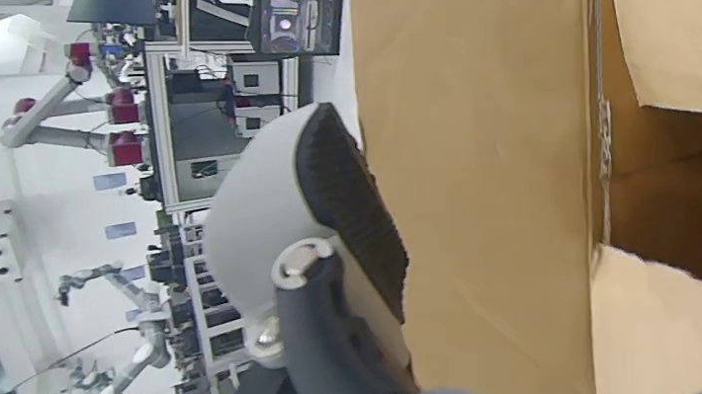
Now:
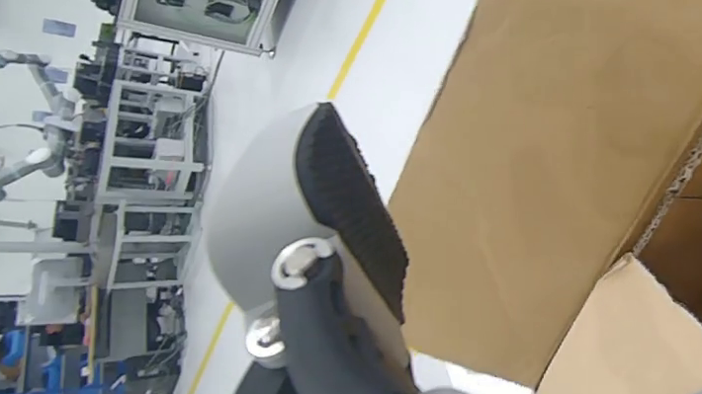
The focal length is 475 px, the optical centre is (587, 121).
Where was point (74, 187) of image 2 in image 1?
[185, 368]
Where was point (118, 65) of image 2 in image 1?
[183, 244]
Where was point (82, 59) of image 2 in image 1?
[151, 250]
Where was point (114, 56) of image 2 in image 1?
[176, 238]
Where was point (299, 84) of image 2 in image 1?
hidden
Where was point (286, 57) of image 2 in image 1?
hidden
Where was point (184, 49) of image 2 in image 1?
hidden
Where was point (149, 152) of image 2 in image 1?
[238, 311]
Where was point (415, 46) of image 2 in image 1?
hidden
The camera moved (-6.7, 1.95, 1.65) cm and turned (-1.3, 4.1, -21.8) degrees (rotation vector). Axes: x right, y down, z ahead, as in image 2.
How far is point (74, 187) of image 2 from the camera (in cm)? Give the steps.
Same point in image 1: (185, 368)
Lens distortion: too large to triangulate
Depth ≈ 376.3 cm
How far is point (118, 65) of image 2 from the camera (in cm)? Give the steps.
Same point in image 1: (183, 244)
Lens distortion: too large to triangulate
Depth ≈ 421.7 cm
